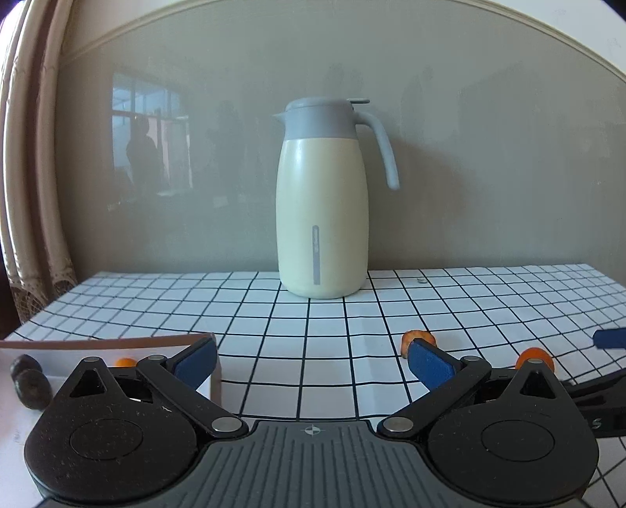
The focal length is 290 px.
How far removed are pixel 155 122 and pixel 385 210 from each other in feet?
1.528

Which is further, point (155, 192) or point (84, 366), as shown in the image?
point (155, 192)

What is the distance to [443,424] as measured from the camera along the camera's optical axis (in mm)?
58

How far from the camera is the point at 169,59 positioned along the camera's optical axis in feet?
1.326

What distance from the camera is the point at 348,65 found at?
409mm

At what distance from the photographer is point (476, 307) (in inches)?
14.29

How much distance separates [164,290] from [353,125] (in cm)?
38.9

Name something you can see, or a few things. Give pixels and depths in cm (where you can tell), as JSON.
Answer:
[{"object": "round orange", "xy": [534, 356]}, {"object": "brown-rimmed tray", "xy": [117, 343], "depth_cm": 22.9}, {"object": "cream jug", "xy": [323, 219], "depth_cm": 36.7}]

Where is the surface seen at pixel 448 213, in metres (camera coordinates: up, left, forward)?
(0.105, -0.246, 0.488)

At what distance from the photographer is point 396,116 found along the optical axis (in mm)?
436

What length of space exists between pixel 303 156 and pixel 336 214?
0.087 meters

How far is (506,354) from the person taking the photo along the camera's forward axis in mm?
263

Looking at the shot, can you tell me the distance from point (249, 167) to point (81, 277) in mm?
509

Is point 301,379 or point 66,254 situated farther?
point 66,254

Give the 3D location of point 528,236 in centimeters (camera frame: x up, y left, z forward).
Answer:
(7.3, -45.2, 49.0)

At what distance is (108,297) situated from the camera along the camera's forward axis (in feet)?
1.368

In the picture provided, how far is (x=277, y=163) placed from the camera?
47.3 cm

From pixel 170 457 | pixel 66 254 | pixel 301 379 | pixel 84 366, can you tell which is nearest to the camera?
pixel 170 457
